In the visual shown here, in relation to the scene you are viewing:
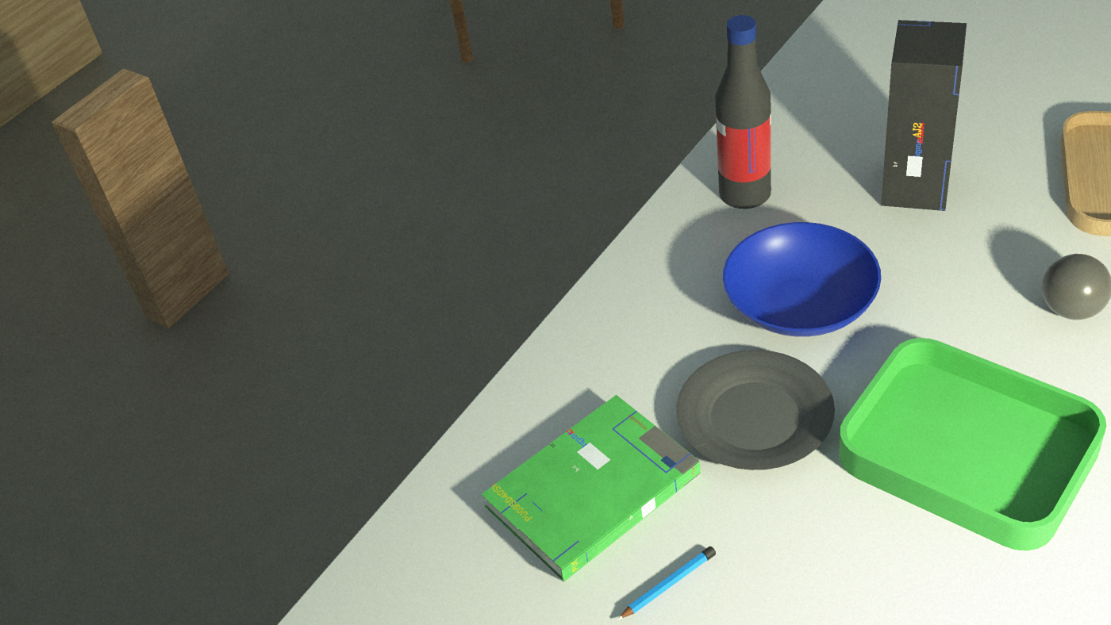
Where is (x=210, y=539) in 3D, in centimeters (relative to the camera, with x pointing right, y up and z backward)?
(-60.1, -39.6, -232.5)

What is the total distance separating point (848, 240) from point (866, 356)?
0.139 meters

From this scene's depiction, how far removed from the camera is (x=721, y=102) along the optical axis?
4.738ft

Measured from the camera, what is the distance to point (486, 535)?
1.257 m

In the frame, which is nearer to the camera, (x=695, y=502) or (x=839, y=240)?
(x=695, y=502)

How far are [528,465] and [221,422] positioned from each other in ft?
4.502

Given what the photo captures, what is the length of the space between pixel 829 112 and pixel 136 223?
1.450m

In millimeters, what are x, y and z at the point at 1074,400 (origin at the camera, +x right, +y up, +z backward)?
(484, -83, -1245)

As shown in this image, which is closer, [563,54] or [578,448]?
[578,448]

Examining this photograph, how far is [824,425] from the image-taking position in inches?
50.48

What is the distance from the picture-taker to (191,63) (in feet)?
11.109

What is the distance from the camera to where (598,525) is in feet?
4.023

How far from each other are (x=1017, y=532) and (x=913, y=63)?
1.612 feet

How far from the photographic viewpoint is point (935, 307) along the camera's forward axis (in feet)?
4.566

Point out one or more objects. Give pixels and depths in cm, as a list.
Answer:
- pencil (669, 581): 118.8 cm
- book (590, 486): 125.8 cm

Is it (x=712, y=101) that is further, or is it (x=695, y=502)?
(x=712, y=101)

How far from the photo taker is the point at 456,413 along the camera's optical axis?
8.074 feet

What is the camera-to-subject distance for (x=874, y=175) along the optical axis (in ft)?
5.073
